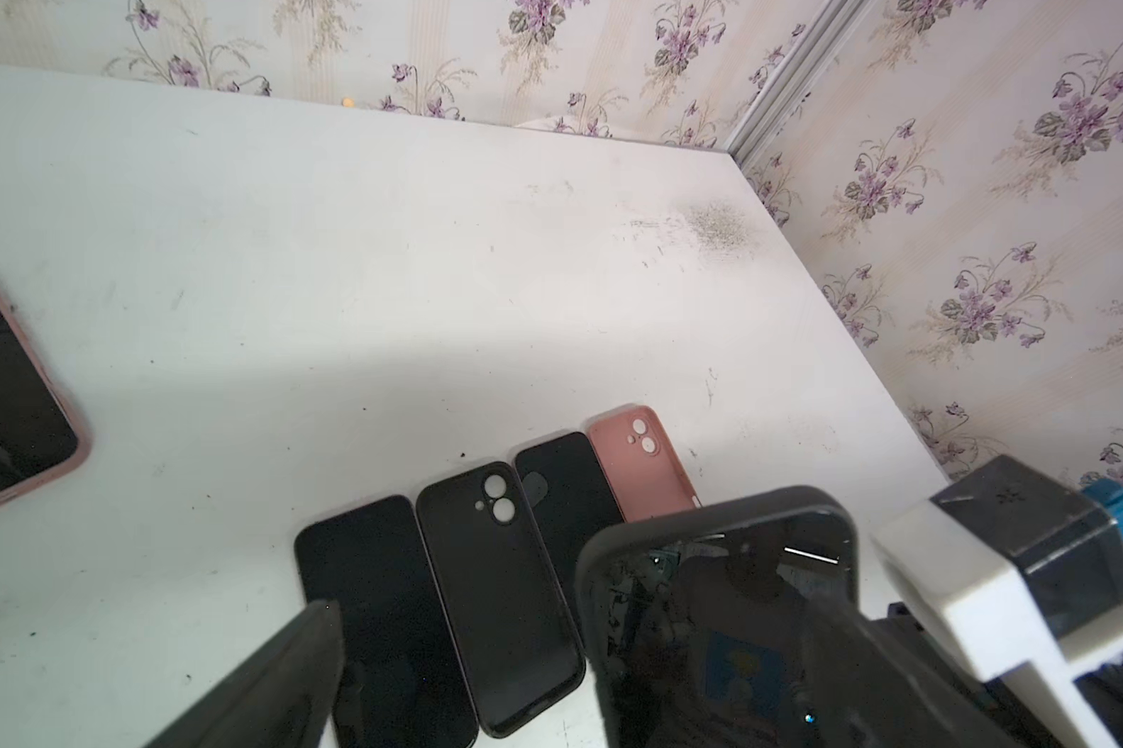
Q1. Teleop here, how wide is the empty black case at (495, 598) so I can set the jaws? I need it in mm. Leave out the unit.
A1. 79

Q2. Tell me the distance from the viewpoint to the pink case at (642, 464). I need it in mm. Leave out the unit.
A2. 424

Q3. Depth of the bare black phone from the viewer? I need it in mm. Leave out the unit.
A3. 288

